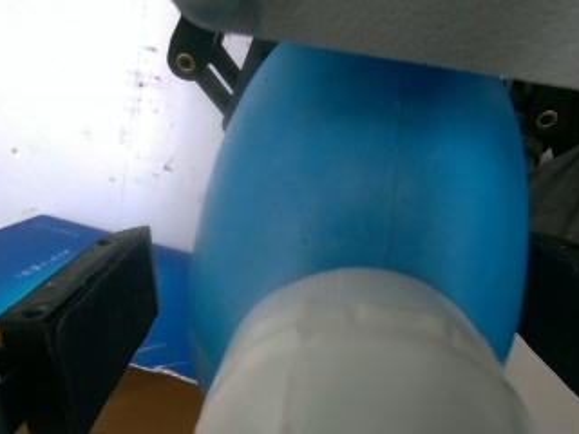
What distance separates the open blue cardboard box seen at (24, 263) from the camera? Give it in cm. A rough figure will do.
30 cm
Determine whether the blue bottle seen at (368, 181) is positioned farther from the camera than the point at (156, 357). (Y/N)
N
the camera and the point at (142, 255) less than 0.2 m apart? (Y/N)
Y
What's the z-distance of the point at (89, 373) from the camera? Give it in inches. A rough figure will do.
3 in
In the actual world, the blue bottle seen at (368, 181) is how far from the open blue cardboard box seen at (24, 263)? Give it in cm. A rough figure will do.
32 cm
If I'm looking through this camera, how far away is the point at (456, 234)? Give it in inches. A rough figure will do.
3 in
